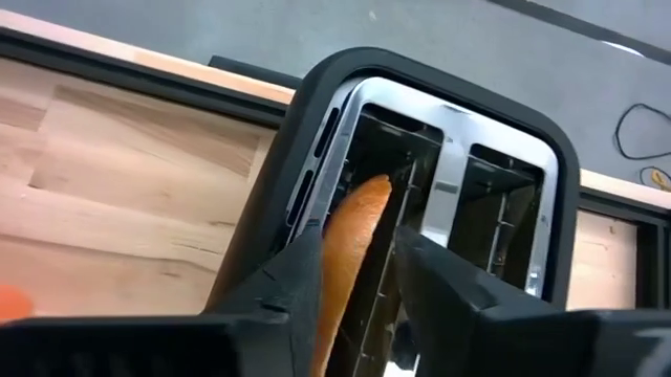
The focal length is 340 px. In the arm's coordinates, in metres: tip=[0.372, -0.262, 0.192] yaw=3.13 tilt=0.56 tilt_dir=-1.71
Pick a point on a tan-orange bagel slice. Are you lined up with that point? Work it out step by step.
Tan-orange bagel slice: at (354, 218)
Spot straight below the gripper: (360, 246)
Offset right in the picture ≈ -0.001 m
Offset up in the picture ≈ 0.010 m
Picture right, in the arm's axes = (cos(yaw), sin(yaw)) = (cos(3.13), sin(3.13)) = (-1.000, 0.012)
Picture up, in the arm's axes = (-sin(yaw), cos(yaw)) = (-0.012, -1.000)
Move = offset right * picture right + offset up * picture up = -0.001 * (-1.000, 0.012) + 0.010 * (-0.012, -1.000) = (0.001, -0.010) m
New position = tip + move = (0.372, -0.262) + (0.001, -0.010) = (0.373, -0.272) m
Distance to move = sqrt(0.001^2 + (-0.010)^2) = 0.010 m
Lined up (within 0.02 m)? 0.010 < 0.02, so yes
